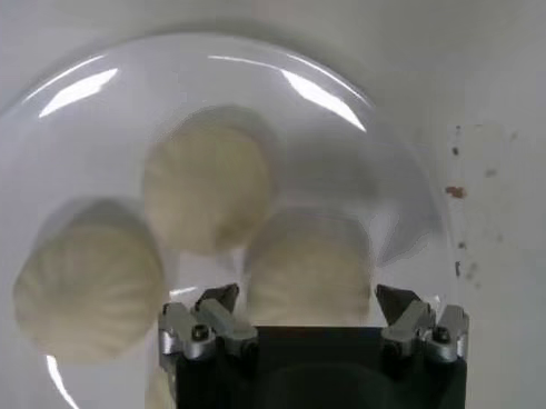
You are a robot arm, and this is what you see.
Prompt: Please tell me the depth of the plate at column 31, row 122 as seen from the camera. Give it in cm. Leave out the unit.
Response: 22.1

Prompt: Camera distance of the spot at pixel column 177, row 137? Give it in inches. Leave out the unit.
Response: 9.3

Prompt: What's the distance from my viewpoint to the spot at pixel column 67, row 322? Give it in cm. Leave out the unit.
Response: 21.6

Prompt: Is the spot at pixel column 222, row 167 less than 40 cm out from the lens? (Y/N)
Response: Y

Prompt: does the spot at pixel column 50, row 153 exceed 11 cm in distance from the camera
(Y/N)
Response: Y

